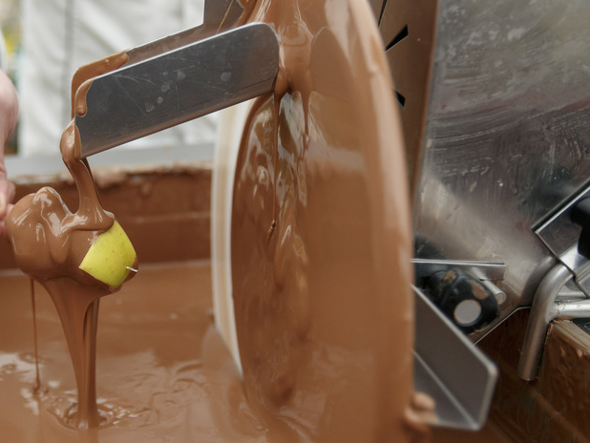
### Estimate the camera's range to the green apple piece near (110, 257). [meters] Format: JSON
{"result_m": 0.520}

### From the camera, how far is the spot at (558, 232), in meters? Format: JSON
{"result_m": 0.486}

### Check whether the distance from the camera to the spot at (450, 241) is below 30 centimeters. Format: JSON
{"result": false}

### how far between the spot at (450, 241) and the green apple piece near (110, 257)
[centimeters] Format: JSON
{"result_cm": 18.6}

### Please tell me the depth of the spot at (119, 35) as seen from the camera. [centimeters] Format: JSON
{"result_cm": 93.4}

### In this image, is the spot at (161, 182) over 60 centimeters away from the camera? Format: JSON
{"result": true}

